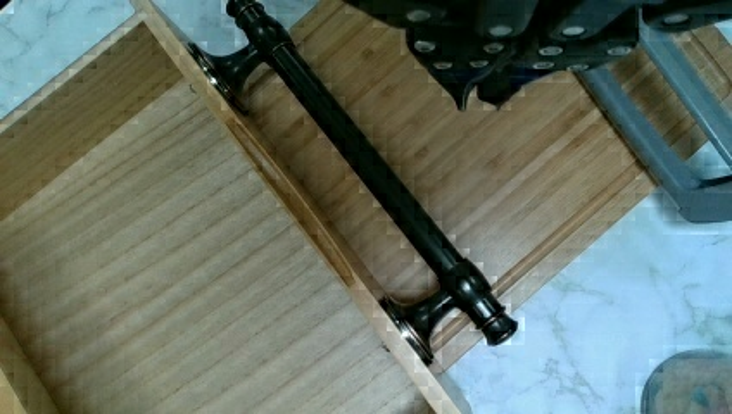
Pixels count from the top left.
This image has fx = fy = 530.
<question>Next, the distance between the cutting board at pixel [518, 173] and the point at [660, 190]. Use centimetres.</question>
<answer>Approximately 10.6 cm.</answer>
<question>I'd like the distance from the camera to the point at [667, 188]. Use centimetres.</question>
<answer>38.8 cm from the camera.</answer>
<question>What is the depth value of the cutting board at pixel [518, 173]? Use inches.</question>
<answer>Looks like 16.4 in.</answer>
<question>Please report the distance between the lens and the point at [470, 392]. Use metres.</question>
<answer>I'd estimate 0.407 m.</answer>
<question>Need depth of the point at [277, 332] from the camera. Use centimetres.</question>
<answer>It's roughly 42.4 cm from the lens.</answer>
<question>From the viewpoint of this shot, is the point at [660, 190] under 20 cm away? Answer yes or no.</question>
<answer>No</answer>
